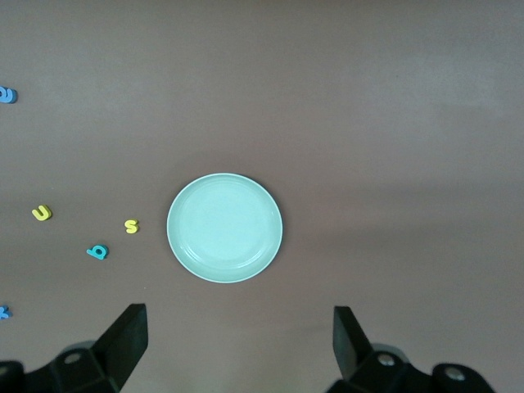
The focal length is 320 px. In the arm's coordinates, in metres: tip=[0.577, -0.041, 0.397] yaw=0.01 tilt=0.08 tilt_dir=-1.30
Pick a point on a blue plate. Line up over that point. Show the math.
Blue plate: at (224, 220)
Spot straight below the gripper: (250, 190)
Error right in the image ≈ -0.047 m
Error up in the image ≈ -0.055 m
Image right, in the arm's axes = (cos(yaw), sin(yaw)) = (cos(0.01), sin(0.01)) = (1.000, 0.010)
Image up, in the arm's axes = (-sin(yaw), cos(yaw)) = (-0.010, 1.000)
Move = error right × image right + error up × image up = -0.047 × (1.000, 0.010) + (-0.055) × (-0.010, 1.000) = (-0.046, -0.055) m
New position = tip + move = (0.577, -0.041) + (-0.046, -0.055) = (0.531, -0.096) m
Length of the move = √((-0.046)² + (-0.055)²) = 0.072 m
Lined up already (within 0.02 m)? 0.072 ≥ 0.02, so no
